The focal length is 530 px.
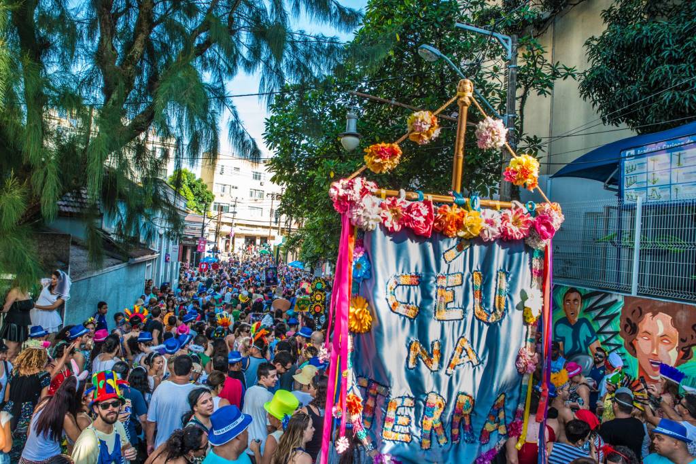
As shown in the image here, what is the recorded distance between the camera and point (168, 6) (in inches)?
364

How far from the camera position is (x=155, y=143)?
8.94m

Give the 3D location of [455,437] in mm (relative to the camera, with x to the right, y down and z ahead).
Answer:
(833, 1592, 4105)

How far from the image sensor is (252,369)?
675cm

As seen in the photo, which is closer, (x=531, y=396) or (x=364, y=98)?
(x=531, y=396)

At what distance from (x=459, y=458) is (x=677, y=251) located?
18.5 ft

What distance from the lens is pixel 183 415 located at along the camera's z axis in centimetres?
482

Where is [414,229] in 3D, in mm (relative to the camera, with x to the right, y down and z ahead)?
(497, -15, 3980)

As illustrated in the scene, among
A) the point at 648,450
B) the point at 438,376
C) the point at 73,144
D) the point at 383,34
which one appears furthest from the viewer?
the point at 383,34

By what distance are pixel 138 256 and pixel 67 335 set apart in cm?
967

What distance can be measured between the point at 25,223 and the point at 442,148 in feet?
27.9

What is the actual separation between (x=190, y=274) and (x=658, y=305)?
2823 cm

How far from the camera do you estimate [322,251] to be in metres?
16.2

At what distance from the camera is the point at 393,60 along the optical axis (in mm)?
12609

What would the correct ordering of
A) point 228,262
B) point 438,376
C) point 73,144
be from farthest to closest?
point 228,262
point 73,144
point 438,376

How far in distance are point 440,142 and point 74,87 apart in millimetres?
7717

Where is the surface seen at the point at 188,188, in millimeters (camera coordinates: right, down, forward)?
(-16444, -4488, 54781)

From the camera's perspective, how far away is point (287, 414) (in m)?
4.73

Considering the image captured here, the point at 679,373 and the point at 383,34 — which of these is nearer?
the point at 679,373

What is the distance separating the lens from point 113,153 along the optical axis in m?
7.77

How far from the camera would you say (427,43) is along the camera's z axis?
12.6m

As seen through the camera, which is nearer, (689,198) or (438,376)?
(438,376)

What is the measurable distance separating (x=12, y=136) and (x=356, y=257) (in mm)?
5393
